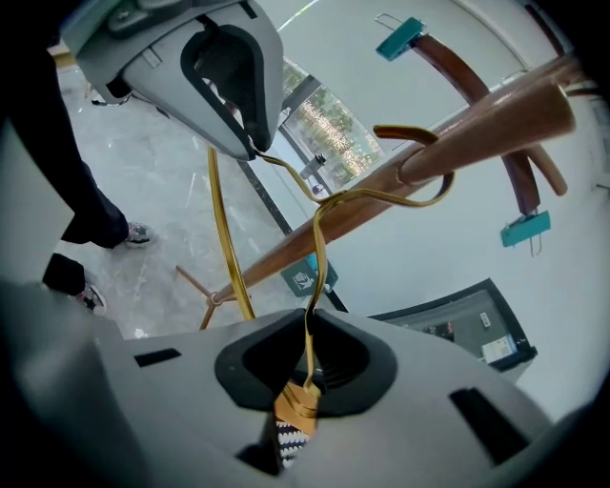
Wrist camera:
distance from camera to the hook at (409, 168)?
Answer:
8.0 centimeters
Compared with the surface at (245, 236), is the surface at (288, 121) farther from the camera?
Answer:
yep
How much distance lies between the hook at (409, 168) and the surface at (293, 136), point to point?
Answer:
137.8 centimeters
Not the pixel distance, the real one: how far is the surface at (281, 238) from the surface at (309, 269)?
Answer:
41.8 centimeters
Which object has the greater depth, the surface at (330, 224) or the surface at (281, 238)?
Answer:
the surface at (281, 238)
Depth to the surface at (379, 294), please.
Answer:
95.7 centimeters
